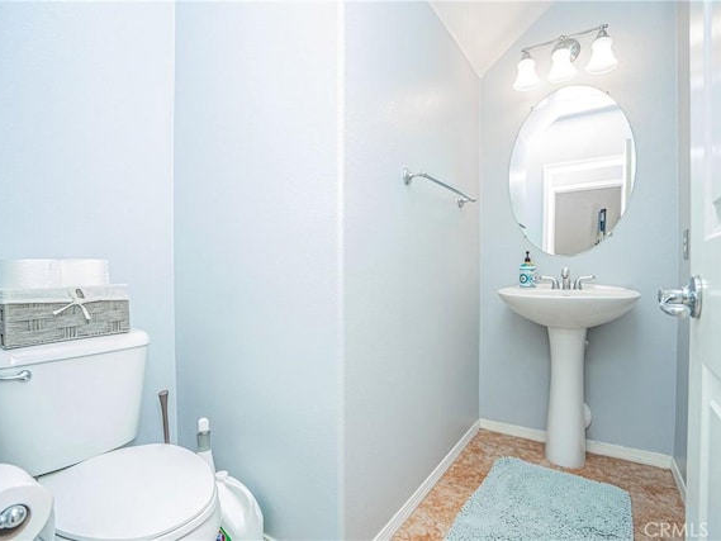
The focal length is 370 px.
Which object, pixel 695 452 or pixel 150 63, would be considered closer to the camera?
pixel 695 452

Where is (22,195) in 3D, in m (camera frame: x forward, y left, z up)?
(1.12, 1.00, 0.22)

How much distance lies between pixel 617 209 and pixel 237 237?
1.74m

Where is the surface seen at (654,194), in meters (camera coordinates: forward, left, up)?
(1.69, -1.36, 0.35)

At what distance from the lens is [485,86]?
2.08 metres

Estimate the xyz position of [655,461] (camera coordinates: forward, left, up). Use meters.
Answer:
(1.71, -1.38, -0.89)

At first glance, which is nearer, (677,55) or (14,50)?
(14,50)

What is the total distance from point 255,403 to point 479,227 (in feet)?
4.94

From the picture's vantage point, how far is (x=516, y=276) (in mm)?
2005

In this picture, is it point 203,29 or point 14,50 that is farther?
point 203,29

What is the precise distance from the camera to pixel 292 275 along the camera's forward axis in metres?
1.15

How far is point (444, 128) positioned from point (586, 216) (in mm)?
847

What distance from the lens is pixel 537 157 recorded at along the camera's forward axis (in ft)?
6.40

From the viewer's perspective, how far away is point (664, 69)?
1.65 m

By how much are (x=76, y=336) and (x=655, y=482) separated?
2.26 meters

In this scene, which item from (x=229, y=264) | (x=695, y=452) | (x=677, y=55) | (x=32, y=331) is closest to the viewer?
(x=695, y=452)

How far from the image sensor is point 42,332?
1028 mm

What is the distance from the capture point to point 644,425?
1.73 m

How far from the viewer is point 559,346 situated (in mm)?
1675

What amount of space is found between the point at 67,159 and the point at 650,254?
235cm

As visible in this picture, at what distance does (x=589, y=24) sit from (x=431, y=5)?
89 centimetres

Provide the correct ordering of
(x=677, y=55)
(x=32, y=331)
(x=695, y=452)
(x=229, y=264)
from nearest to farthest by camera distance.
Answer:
(x=695, y=452) → (x=32, y=331) → (x=229, y=264) → (x=677, y=55)

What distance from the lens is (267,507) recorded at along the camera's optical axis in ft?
4.02
